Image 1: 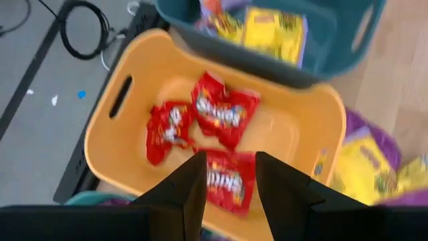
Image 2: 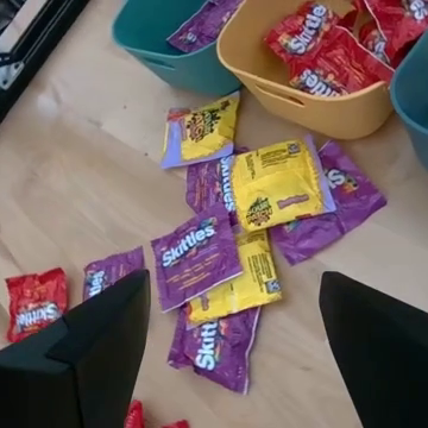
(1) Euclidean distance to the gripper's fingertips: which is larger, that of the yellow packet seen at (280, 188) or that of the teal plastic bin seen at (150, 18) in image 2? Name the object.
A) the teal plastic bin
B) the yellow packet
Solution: A
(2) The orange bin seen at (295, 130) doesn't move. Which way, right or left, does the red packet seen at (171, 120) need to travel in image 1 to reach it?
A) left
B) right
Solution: B
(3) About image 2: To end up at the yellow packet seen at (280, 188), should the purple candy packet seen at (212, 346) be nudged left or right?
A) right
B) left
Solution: A
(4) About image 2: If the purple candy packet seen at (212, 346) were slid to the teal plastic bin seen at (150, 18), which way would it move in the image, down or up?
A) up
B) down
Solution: A
